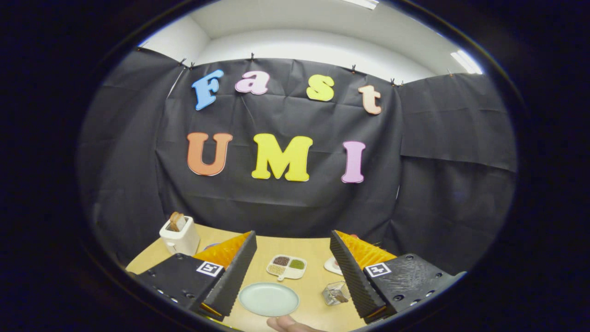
Depth of the spot at pixel (276, 253) from the viewer?
Answer: 61.1 centimetres
what is distance of the spot at pixel (394, 114) to the camera
Answer: 92.1 centimetres
Along the viewing direction, how far away is the spot at pixel (315, 265)?
Answer: 53.2 centimetres
How far back from the lens is the spot at pixel (415, 202)?
Answer: 74.3 centimetres
please estimate depth for the spot at pixel (342, 203)
Answer: 91.7 centimetres
Say the depth of the spot at pixel (186, 156).
Answer: 74.6 centimetres
camera to the spot at pixel (229, 207) distance pls
Answer: 81.3 centimetres
